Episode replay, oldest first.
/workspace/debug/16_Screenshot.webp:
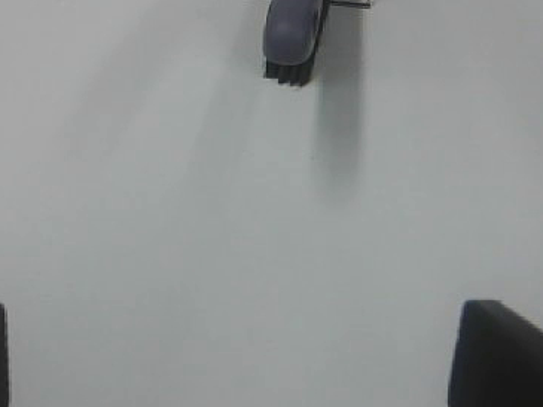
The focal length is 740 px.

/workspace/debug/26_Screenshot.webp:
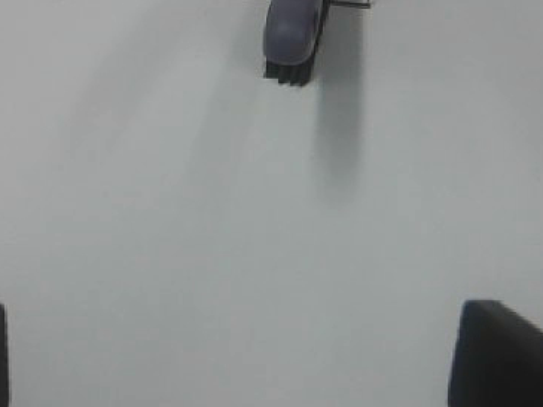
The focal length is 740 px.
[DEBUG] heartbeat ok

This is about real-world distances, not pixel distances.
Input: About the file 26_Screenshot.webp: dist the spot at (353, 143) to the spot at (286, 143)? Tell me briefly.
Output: I get 4.7 centimetres.
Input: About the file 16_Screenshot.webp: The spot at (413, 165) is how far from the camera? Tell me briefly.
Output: That's 50.8 centimetres.
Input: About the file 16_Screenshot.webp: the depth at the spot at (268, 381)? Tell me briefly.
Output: Somewhere near 39.8 centimetres.
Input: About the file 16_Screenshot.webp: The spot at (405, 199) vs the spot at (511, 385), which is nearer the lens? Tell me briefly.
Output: The spot at (511, 385).
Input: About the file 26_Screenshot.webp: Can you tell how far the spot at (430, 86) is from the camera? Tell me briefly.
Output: 56.5 centimetres from the camera.
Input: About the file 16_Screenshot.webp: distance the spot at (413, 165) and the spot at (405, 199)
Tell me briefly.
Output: Roughly 3.2 centimetres in a straight line.
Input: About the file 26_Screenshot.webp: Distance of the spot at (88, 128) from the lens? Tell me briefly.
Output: It's about 51.6 centimetres away.
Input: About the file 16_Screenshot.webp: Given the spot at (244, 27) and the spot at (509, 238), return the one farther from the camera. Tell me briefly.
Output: The spot at (244, 27).
